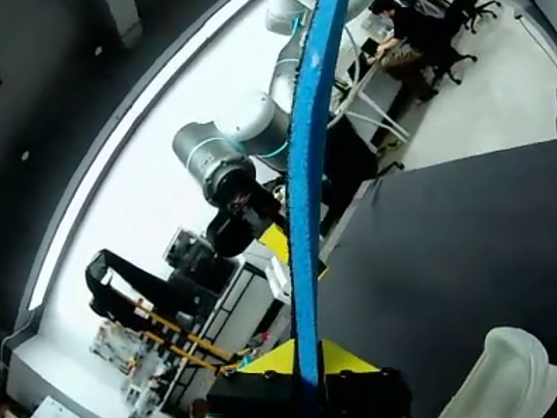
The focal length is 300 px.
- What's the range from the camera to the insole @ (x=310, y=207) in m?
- Approximately 0.08 m.
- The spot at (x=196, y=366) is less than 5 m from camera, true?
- Yes
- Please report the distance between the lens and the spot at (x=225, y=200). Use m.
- About 0.43 m.
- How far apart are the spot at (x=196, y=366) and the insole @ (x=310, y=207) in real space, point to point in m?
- About 3.30 m.
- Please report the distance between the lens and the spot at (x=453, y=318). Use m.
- Close to 0.37 m.
